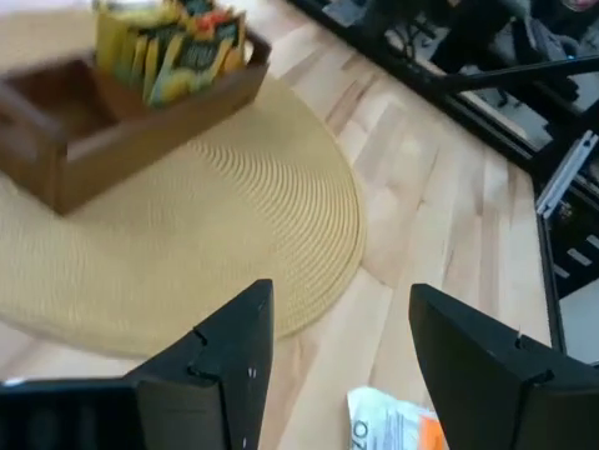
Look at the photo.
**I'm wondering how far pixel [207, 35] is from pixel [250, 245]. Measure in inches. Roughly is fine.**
about 7 in

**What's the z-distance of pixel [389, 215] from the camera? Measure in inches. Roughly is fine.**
about 17 in

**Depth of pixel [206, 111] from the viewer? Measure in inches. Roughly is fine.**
about 14 in

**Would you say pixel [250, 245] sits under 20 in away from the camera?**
yes

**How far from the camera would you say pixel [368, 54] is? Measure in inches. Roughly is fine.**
about 26 in

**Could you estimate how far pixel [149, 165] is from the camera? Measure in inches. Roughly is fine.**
about 13 in

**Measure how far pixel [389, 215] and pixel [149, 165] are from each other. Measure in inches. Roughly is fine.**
about 10 in

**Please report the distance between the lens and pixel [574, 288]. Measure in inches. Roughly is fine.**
about 29 in

